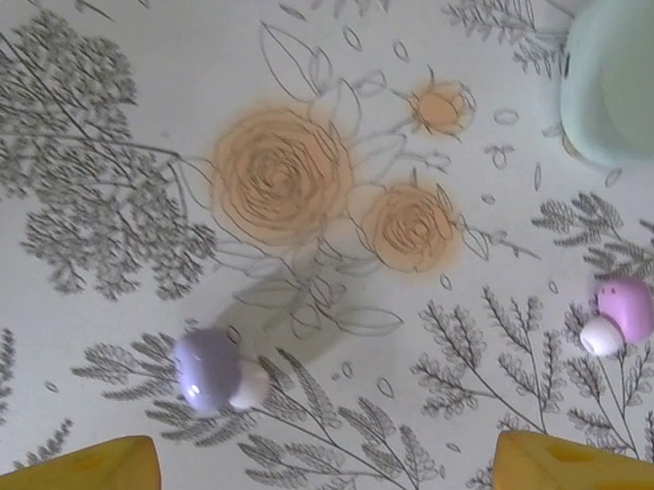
how much further does the gripper need to advance to be level with the purple earbud @ (626, 319)
A: 2.6 inches
B: 0.6 inches
C: 1.3 inches
Answer:
A
Is the purple earbud @ (626, 319) left or right of the gripper, and by how much?
A: 3.7 inches to the left
B: 3.7 inches to the right
Answer:
B
